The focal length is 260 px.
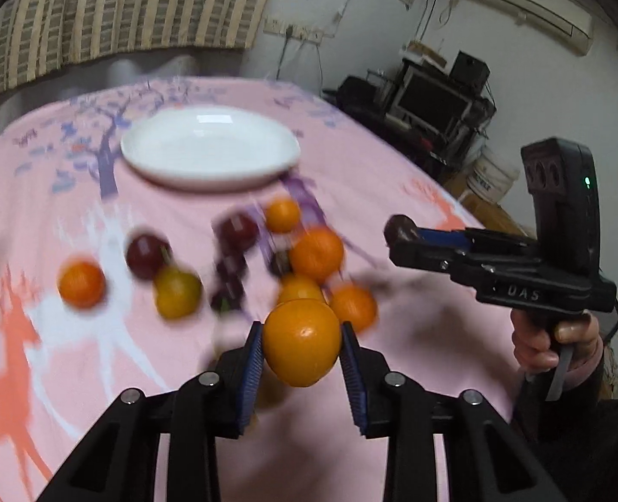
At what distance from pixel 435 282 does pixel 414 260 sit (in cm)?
15.5

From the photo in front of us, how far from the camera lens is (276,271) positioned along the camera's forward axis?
0.745ft

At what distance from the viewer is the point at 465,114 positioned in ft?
3.686

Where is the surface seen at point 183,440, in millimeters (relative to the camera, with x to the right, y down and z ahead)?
(-29, 44, 45)

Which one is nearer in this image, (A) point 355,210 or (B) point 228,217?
(B) point 228,217

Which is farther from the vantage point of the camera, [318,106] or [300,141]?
[318,106]

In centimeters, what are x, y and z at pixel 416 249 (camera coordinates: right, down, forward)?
(7.1, -0.2, 16.5)

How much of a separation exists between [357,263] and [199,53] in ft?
3.787

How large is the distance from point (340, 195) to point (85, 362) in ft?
1.133

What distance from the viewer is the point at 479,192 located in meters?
1.180

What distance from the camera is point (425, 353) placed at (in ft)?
0.712

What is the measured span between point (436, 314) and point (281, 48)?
133.7 centimetres

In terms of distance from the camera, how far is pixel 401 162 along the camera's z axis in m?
0.518

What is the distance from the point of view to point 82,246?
183 mm

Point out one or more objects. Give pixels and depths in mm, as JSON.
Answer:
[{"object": "dark fruit", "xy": [397, 229], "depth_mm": 176}, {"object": "desk", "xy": [391, 188], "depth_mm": 420}, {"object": "white oval plate", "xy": [210, 147], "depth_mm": 351}, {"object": "orange fruit", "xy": [301, 342], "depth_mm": 95}, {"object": "yellow-green fruit", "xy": [177, 292], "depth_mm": 163}]

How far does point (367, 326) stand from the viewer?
0.201 metres

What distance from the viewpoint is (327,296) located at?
23.0cm

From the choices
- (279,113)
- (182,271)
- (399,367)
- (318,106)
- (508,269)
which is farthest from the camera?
(318,106)
